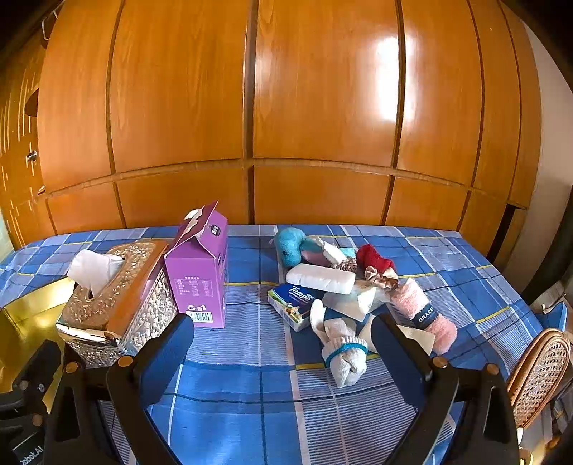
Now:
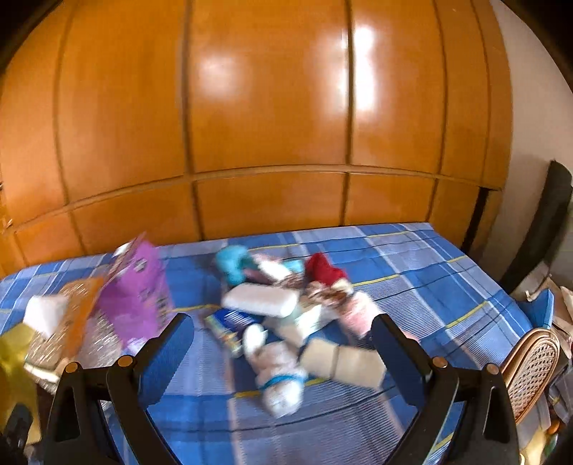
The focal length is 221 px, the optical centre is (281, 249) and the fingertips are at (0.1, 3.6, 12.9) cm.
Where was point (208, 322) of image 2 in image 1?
[270, 296]
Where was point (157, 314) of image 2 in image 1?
[222, 283]
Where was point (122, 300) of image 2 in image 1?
[193, 261]
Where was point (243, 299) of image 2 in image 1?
[307, 276]
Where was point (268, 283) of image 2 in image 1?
[326, 265]
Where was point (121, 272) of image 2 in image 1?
[198, 233]
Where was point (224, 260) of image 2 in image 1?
[285, 240]
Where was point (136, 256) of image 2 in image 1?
[210, 221]
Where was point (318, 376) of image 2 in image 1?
[374, 352]
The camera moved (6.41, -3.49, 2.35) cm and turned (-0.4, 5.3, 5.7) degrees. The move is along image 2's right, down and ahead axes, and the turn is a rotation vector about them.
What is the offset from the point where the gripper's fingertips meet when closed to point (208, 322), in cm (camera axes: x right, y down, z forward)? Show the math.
In image 1: (270, 296)
Lens distortion: too large to triangulate
Estimated depth: about 29.1 cm
Right of the camera: about -10.3 cm
Down from the camera: about 10.4 cm
From the fingertips = (right, down, depth) - fingertips = (-10.3, 10.4, 29.1) - (0.1, 3.6, 12.9) = (-10.4, 6.8, 16.2) cm
Would the fingertips close on that exact spot? no
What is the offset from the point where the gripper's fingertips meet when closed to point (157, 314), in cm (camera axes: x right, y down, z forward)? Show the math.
In image 1: (222, 283)
Lens distortion: too large to triangulate
Estimated depth: about 24.3 cm
Right of the camera: about -16.0 cm
Down from the camera: about 8.4 cm
From the fingertips = (right, down, depth) - fingertips = (-16.0, 8.4, 24.3) - (0.1, 3.6, 12.9) = (-16.1, 4.8, 11.4) cm
Would the fingertips close on that exact spot? no
